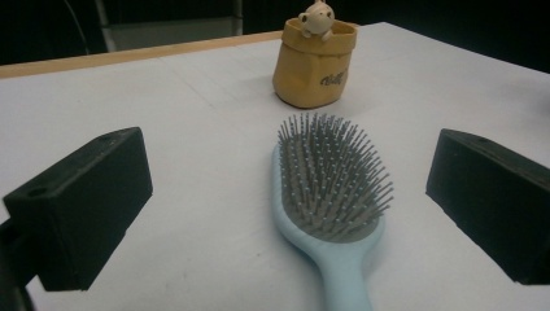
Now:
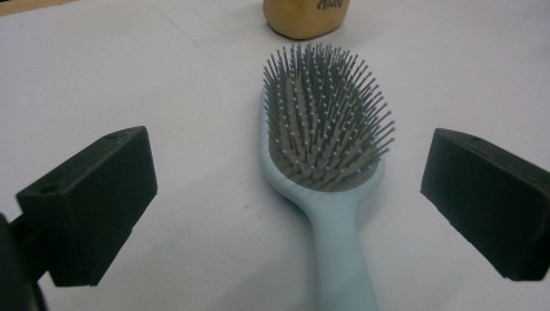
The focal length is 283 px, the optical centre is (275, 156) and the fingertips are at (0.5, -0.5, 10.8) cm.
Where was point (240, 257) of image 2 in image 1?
[254, 304]
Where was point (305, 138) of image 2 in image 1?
[315, 194]
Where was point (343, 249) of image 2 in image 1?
[352, 297]
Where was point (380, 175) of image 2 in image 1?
[381, 230]
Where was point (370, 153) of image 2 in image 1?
[372, 209]
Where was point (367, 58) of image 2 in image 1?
[365, 128]
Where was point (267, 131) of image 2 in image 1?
[280, 186]
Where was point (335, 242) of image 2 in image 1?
[345, 290]
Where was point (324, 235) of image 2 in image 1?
[334, 284]
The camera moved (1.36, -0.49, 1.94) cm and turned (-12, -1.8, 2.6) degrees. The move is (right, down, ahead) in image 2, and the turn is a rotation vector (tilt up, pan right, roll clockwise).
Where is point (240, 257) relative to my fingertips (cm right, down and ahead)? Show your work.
In image 1: (254, 304)
Lens distortion: small
Corrected for the turn = (254, 304) rotated by (12, 1.8, -2.6) degrees = (269, 235)
Parallax in x = 269 − 240 = 29 px
Pixels from centre = 269 − 275 = -6 px
Depth = (focal length × move right − pixels from centre × move ahead) ÷ parallax = (283 × 1.36 − (-6) × 1.94) ÷ 29 = (384.88 − (-11.64)) ÷ 29 = 396.52 ÷ 29 = 13.7 cm
Right of the camera = (x − centre x) × depth ÷ focal length = (240 − 275) × 13.7 ÷ 283 = -1.7 cm
Down from the camera = (y − centre y) × depth ÷ focal length = (257 − 156) × 13.7 ÷ 283 = 4.9 cm
Offset = (right, down, depth) − fingertips = (-1.7, 4.9, 13.7) − (0.5, -0.5, 10.8) = (-2.2, 5.4, 2.9) cm
Would the fingertips close on that exact spot? no
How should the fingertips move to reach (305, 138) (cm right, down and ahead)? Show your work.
In image 1: (315, 194)
Lens distortion: small
Corrected for the turn = (315, 194) rotated by (12, 1.8, -2.6) degrees = (324, 132)
Parallax in x = 324 − 305 = 19 px
Pixels from centre = 324 − 275 = 49 px
Depth = (focal length × move right − pixels from centre × move ahead) ÷ parallax = (283 × 1.36 − 49 × 1.94) ÷ 19 = (384.88 − 95.06) ÷ 19 = 289.82 ÷ 19 = 15.3 cm
Right of the camera = (x − centre x) × depth ÷ focal length = (305 − 275) × 15.3 ÷ 283 = 1.6 cm
Down from the camera = (y − centre y) × depth ÷ focal length = (138 − 156) × 15.3 ÷ 283 = -1.0 cm
Offset = (right, down, depth) − fingertips = (1.6, -1.0, 15.3) − (0.5, -0.5, 10.8) = (1.1, -0.5, 4.5) cm
Would the fingertips close on that exact spot? no
